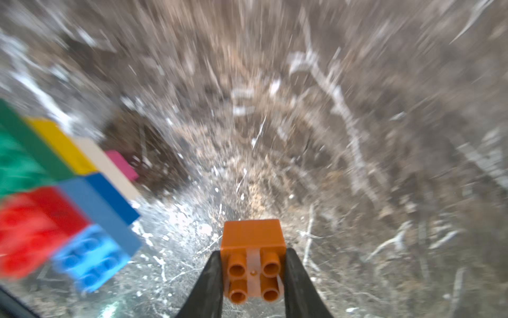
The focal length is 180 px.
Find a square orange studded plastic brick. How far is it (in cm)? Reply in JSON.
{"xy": [253, 247], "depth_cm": 8.6}
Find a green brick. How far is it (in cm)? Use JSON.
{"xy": [55, 168], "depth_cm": 11.5}
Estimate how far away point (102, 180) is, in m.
0.14
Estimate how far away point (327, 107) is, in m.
0.20
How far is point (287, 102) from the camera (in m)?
0.19
